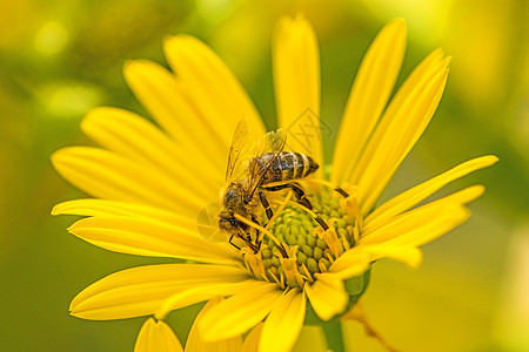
Can you tell me whether point (460, 293) or the yellow petal seen at (155, 290) is closer to the camera?
=> the yellow petal seen at (155, 290)
Along the viewing direction, how far away is point (253, 154)? A rough figure will do.
=> The camera is 161 mm from point (253, 154).
Is the distance from the camera to point (396, 35) greater than the distance to point (133, 4)?
=> no
